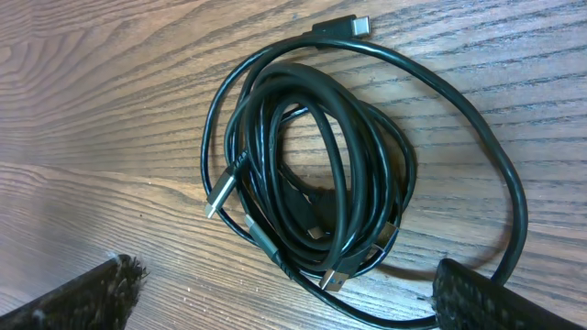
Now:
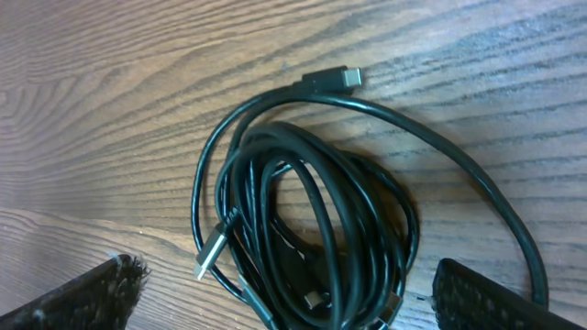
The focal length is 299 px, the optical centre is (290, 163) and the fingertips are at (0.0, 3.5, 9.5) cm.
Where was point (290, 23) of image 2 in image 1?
out of view
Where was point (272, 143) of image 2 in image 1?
[288, 81]
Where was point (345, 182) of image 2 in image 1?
[357, 119]
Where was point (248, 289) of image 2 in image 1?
[254, 226]
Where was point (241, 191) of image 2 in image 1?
[251, 134]
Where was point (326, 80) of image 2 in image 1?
[336, 28]
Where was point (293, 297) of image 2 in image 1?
[297, 230]
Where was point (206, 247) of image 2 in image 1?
[215, 190]
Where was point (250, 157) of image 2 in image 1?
[263, 98]
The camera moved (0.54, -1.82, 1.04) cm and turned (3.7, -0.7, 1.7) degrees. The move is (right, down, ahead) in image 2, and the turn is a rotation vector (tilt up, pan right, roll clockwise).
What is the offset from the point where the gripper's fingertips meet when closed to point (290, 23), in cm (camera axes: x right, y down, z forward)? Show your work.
In image 1: out of view, so can't triangulate
Depth by eye ≈ 15.4 cm
Right of the camera = (x − centre x) × depth ÷ focal length = (290 − 290) × 15.4 ÷ 299 = 0.0 cm
Down from the camera = (y − centre y) × depth ÷ focal length = (23 − 163) × 15.4 ÷ 299 = -7.2 cm
From the fingertips = (right, down, depth) − fingertips = (0.0, -7.2, 15.4) − (0.0, 3.5, 9.5) = (0.0, -10.7, 5.9) cm
Between the fingers? no
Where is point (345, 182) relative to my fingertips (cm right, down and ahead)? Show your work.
In image 1: (357, 119)
Lens distortion: small
Corrected for the turn = (357, 119) rotated by (-3.7, 0.7, -1.7) degrees = (359, 136)
Disparity in y = 136 − 182 = -46 px
Pixels from centre = 136 − 163 = -27 px
Depth = (focal length × move down − pixels from centre × move ahead) ÷ disparity = (299 × (-1.82) − (-27) × 1.04) ÷ (-46) = (-544.18 − (-28.08)) ÷ (-46) = -516.1 ÷ (-46) = 11.2 cm
Right of the camera = (x − centre x) × depth ÷ focal length = (345 − 290) × 11.2 ÷ 299 = 2.1 cm
Down from the camera = (y − centre y) × depth ÷ focal length = (182 − 163) × 11.2 ÷ 299 = 0.7 cm
From the fingertips = (right, down, depth) − fingertips = (2.1, 0.7, 11.2) − (0.0, 3.5, 9.5) = (2.1, -2.8, 1.7) cm
Between the fingers? no
